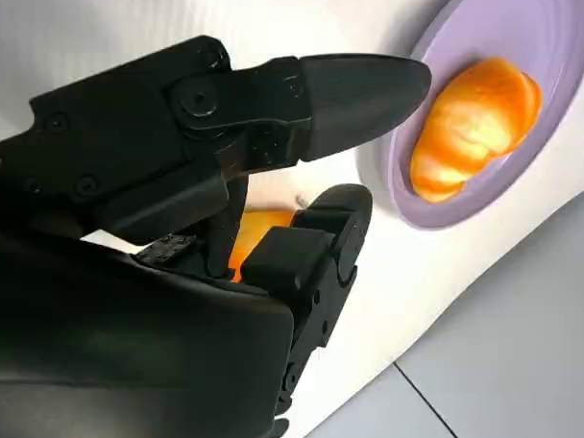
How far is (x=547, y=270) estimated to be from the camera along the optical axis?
0.52 meters

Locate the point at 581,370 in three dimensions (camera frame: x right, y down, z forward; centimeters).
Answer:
(35.6, 18.7, 45.1)

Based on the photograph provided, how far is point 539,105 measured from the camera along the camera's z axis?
0.24 m

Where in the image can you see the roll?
[259, 232]

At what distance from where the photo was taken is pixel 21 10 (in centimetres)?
13.5

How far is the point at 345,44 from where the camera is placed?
19.9 cm

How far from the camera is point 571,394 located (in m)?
0.44

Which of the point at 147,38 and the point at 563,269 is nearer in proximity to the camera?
the point at 147,38

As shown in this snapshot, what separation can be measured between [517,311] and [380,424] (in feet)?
0.80

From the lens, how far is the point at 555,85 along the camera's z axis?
28.9cm

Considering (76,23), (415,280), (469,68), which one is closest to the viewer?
(76,23)

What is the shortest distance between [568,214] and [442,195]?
15.89 inches

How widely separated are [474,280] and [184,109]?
571 millimetres

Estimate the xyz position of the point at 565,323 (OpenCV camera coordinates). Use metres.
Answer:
(0.358, 0.137, 0.481)

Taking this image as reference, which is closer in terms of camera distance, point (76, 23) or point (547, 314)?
point (76, 23)

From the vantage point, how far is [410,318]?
0.47 m

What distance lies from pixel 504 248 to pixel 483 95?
13.60 inches

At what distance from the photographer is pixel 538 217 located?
0.49m
